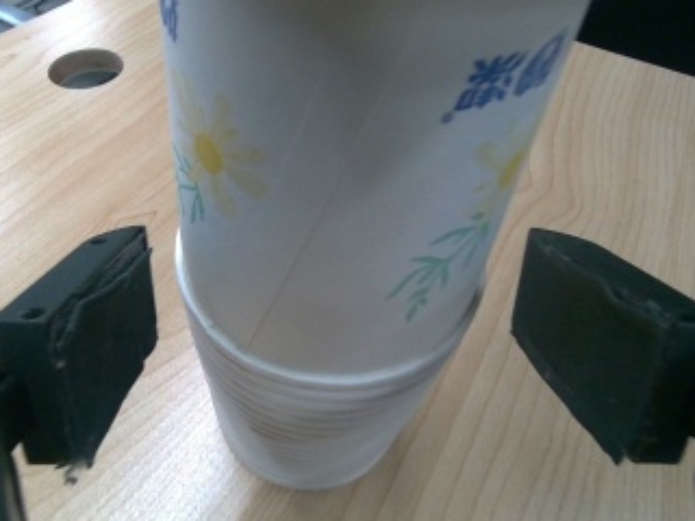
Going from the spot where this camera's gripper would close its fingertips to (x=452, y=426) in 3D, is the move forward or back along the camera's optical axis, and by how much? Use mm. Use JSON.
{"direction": "forward", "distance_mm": 75}

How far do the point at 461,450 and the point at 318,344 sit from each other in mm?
135

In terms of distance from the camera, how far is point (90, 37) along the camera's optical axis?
325 mm

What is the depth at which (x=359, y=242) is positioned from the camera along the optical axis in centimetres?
5.7

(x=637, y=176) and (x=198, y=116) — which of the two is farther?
(x=637, y=176)

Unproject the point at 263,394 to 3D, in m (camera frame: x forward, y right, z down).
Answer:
(0.099, -0.018, 0.028)

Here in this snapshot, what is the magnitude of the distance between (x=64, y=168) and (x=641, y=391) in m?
0.273

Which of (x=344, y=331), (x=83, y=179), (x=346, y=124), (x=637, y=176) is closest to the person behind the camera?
(x=346, y=124)

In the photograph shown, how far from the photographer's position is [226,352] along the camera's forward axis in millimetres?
88

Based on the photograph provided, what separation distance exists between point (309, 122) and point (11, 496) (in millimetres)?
52

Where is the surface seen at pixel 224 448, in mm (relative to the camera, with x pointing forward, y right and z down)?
(172, -46, 70)

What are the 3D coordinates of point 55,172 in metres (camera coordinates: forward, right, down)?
(0.244, -0.160, -0.048)

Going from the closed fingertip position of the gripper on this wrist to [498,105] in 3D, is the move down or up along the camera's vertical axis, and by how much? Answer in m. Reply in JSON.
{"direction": "up", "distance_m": 0.025}

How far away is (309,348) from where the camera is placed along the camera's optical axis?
0.073m

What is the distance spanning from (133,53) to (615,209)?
1.066 feet

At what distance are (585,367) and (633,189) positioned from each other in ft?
0.795

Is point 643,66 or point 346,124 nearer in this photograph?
point 346,124

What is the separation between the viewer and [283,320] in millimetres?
69

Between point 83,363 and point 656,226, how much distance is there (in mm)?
291

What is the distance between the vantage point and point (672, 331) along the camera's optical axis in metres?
0.072

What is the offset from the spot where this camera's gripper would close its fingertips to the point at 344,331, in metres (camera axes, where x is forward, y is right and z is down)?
(-0.044, 0.000, 0.003)

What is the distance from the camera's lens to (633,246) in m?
0.260

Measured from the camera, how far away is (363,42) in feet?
0.132

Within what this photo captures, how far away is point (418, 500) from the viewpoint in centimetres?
17.1

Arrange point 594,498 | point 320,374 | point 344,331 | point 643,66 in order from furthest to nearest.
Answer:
point 643,66
point 594,498
point 320,374
point 344,331

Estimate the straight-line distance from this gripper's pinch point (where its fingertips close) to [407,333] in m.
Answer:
0.032

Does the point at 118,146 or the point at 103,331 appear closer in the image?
the point at 103,331
